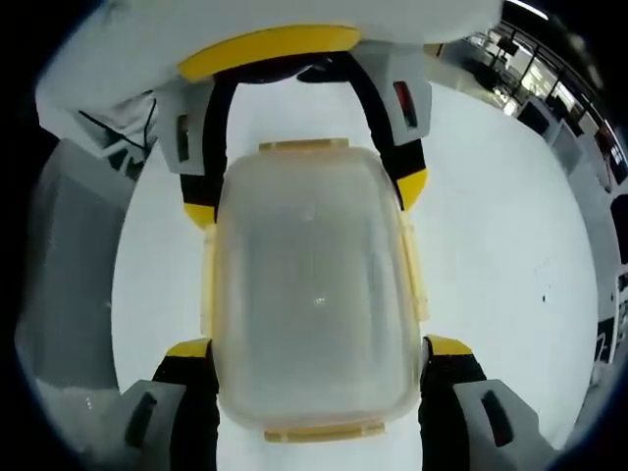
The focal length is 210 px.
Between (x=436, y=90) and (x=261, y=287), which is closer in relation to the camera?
(x=261, y=287)

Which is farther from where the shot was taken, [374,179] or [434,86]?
[434,86]

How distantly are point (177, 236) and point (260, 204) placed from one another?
12.3cm

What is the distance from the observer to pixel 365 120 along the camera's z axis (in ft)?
0.81

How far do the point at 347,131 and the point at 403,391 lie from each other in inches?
10.79

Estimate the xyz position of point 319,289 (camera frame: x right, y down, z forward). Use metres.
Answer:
(0.001, 0.030, 0.127)

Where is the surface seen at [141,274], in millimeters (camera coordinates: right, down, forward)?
(-200, 37, 171)

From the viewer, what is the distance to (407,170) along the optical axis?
0.09 m

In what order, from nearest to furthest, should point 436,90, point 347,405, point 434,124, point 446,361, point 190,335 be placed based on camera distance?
1. point 446,361
2. point 347,405
3. point 190,335
4. point 434,124
5. point 436,90

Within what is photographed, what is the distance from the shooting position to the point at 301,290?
12.6cm

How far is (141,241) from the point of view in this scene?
7.22 inches

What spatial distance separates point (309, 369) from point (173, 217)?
209mm

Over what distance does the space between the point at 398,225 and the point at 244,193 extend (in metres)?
0.11

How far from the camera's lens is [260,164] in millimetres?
142

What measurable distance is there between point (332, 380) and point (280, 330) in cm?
4.5

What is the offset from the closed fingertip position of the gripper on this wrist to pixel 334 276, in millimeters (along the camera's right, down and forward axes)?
(-1, -34, 2)

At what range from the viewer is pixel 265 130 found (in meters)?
0.24

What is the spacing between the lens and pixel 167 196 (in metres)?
0.20

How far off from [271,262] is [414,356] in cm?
11.3

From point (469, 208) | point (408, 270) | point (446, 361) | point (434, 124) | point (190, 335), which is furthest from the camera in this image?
point (434, 124)

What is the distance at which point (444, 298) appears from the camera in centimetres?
16.9

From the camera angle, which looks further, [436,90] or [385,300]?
[436,90]

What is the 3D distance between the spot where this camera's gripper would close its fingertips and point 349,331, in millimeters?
13

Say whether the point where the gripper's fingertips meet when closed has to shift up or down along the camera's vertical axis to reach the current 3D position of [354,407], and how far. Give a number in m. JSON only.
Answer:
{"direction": "down", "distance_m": 0.047}

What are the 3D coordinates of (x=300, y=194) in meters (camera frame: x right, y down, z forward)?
(-0.012, -0.033, 0.143)

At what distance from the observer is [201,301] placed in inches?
6.56

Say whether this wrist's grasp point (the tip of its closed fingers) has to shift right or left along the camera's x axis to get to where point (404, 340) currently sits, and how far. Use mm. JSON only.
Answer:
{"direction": "right", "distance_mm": 45}
